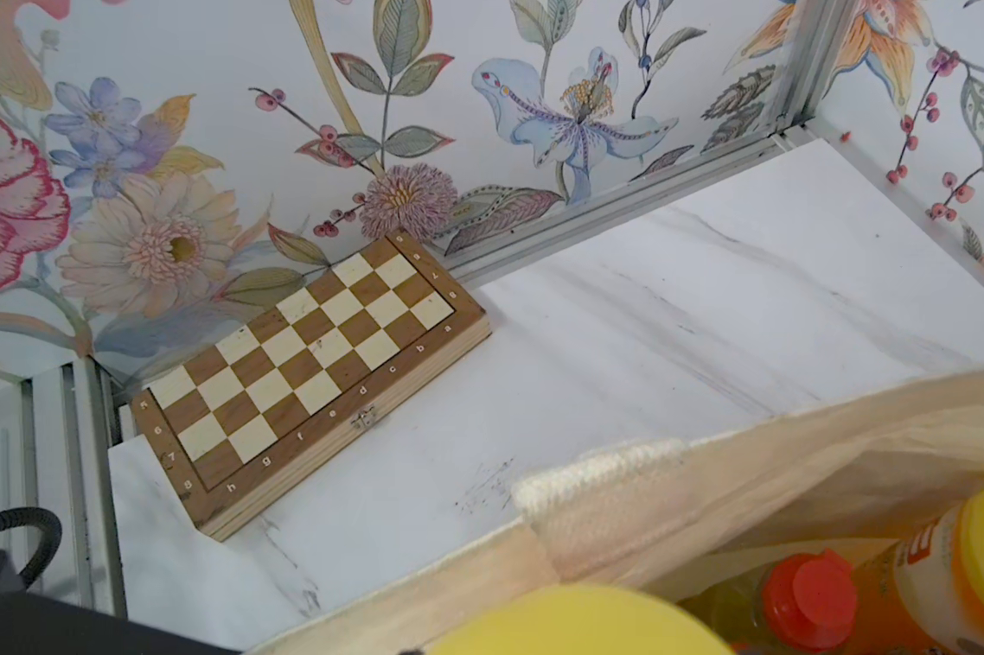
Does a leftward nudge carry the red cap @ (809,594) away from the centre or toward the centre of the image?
toward the centre
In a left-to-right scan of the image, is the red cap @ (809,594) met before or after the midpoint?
after
